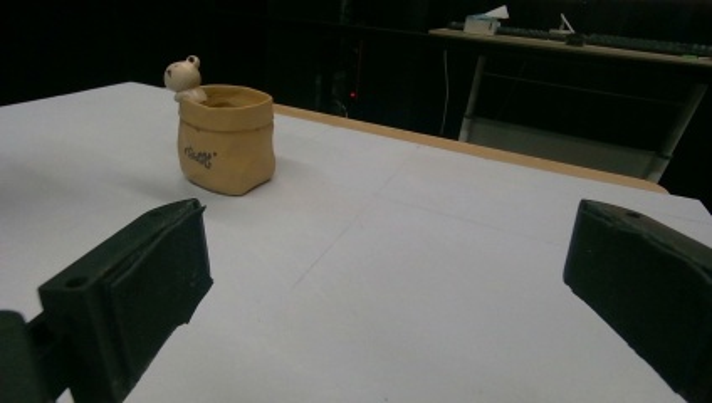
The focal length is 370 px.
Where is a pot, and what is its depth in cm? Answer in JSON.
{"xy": [224, 140], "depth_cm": 28.8}
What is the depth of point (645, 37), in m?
1.335
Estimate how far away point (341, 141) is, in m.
0.447
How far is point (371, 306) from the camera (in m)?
0.217
